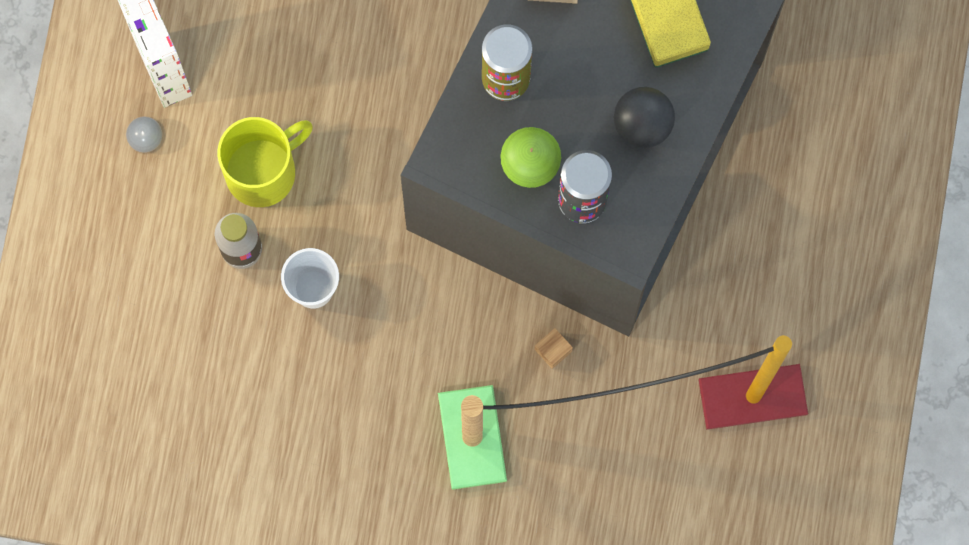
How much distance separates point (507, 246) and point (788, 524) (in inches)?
18.95

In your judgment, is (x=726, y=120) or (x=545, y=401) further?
(x=726, y=120)

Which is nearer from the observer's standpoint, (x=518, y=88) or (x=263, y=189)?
(x=518, y=88)

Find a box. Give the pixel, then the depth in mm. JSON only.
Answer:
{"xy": [156, 50], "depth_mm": 3650}

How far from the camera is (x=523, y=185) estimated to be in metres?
3.49

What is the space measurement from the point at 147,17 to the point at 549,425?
669mm

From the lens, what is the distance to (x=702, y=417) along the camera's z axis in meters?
3.78

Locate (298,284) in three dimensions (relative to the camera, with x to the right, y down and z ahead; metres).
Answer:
(-0.220, 0.015, 3.807)

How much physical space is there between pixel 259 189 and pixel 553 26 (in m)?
0.42

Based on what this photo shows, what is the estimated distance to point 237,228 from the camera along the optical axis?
12.118 ft

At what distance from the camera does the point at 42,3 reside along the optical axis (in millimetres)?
4771

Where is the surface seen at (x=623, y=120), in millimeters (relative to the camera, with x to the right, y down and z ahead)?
(150, -164, 3480)

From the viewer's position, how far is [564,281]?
3.66 meters

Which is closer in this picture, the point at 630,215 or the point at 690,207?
the point at 630,215

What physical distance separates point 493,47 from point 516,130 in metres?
0.15

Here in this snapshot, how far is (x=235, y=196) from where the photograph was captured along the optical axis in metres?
3.82

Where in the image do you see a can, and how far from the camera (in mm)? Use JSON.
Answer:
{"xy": [584, 186], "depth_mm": 3386}

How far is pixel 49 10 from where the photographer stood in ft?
15.65

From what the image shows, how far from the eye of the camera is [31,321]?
12.473 feet
